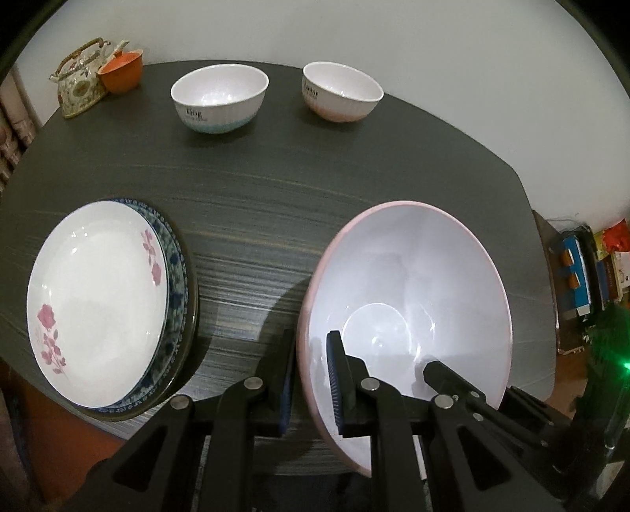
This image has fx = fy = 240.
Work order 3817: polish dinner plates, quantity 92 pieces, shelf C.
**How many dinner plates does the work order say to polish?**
The work order says to polish 92 pieces.

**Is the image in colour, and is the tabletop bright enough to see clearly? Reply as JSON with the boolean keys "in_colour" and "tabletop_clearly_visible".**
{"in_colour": true, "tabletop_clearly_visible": true}

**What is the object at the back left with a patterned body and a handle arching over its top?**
It is a teapot.

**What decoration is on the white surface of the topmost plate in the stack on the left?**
It has pink flowers near its edge.

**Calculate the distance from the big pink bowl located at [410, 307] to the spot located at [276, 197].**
15.7 cm

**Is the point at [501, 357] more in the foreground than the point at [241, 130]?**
Yes

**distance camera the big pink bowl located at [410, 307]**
17.2 cm

